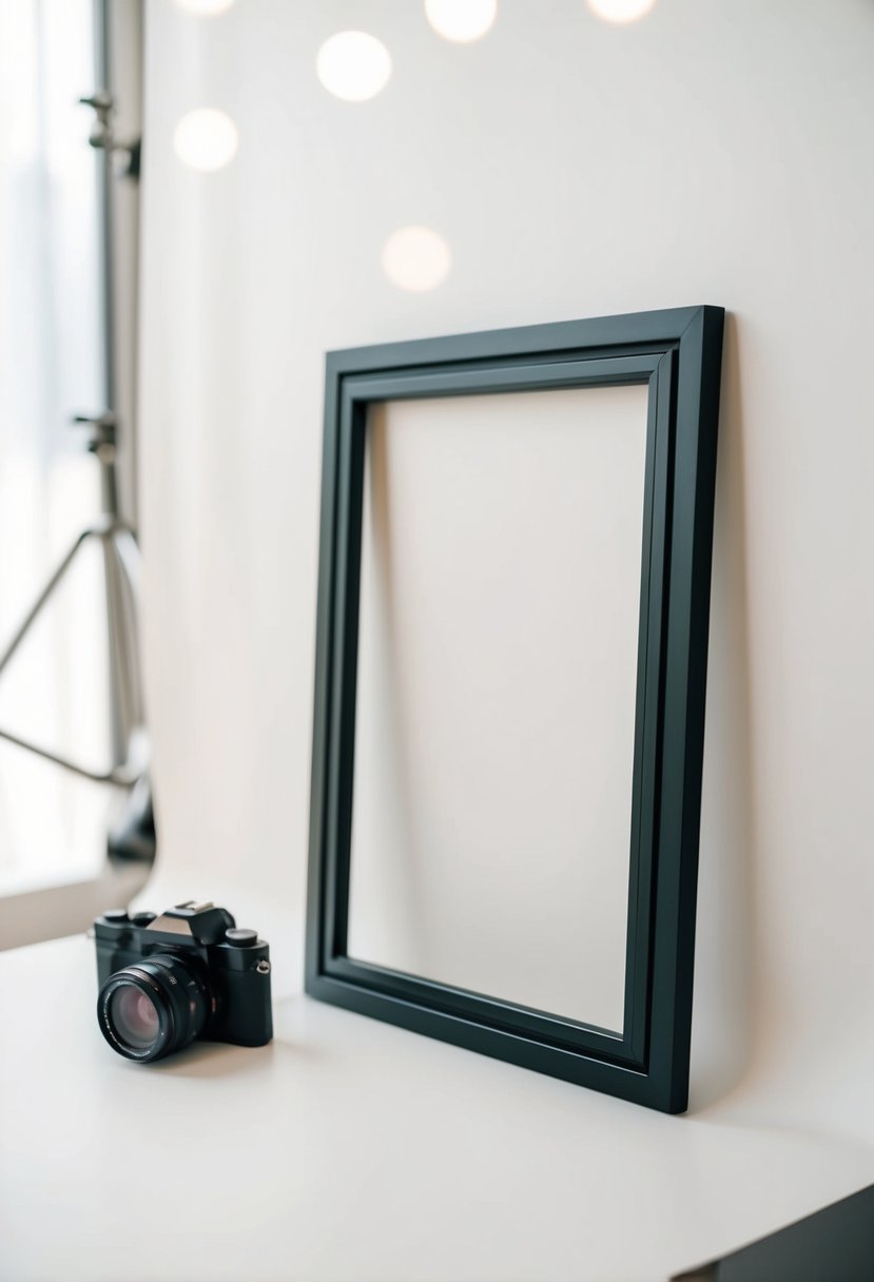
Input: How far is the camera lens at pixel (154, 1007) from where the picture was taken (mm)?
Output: 1266 mm
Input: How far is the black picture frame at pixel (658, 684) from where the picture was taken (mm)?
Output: 1206 mm
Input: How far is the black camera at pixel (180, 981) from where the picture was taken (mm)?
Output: 1270 mm
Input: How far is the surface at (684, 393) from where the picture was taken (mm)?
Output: 1197 mm
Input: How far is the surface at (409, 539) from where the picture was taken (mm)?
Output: 1392 mm
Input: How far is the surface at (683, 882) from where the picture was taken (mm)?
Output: 1194 mm
